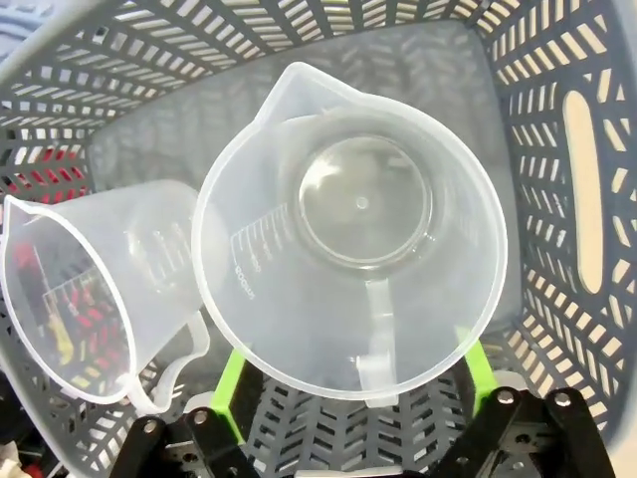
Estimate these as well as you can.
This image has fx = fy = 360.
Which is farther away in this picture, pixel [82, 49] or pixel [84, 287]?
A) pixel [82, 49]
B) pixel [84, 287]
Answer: B)
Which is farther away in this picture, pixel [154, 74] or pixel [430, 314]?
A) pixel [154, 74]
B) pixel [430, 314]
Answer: A)
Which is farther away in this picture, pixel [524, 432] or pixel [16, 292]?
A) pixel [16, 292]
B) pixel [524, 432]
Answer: A)
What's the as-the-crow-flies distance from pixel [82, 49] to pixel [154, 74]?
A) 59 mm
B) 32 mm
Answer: A)
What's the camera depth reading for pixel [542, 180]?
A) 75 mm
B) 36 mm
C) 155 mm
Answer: C)
